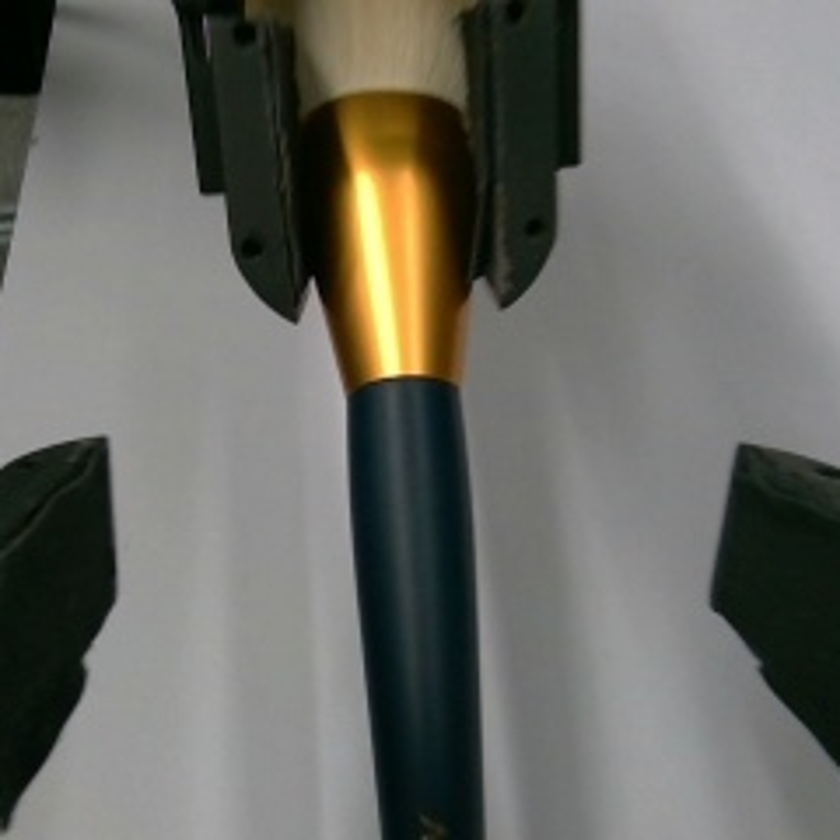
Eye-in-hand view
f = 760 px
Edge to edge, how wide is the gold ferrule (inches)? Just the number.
0.9
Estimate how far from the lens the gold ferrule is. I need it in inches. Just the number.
4.3
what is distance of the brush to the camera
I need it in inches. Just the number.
4.4
